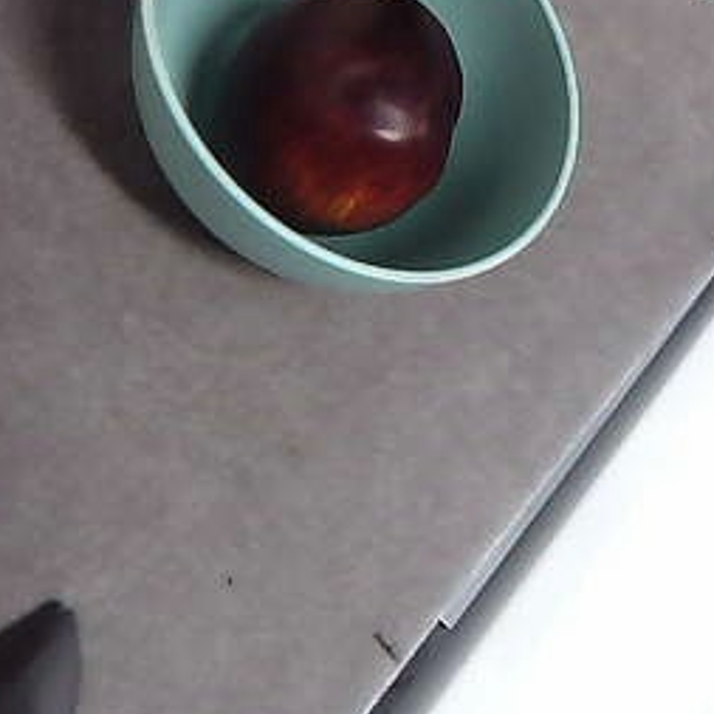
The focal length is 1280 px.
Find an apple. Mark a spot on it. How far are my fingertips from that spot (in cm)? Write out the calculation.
Where the fingertips would meet: pixel (449, 631), depth ≈ 12.3 cm
Apple: pixel (345, 83), depth ≈ 30.6 cm
Forward = object depth - fingertip depth = 30.6 - 12.3 = 18.3 cm
Right of the fingertips ≈ -2.3 cm
Down from the fingertips ≈ -8.7 cm
Total distance = √(forward² + right² + down²) = √(18.3² + (-2.3)² + (-8.7)²) = 20.4 cm
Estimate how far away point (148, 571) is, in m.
0.308
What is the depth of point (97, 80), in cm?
33.7
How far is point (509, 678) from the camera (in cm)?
34.9
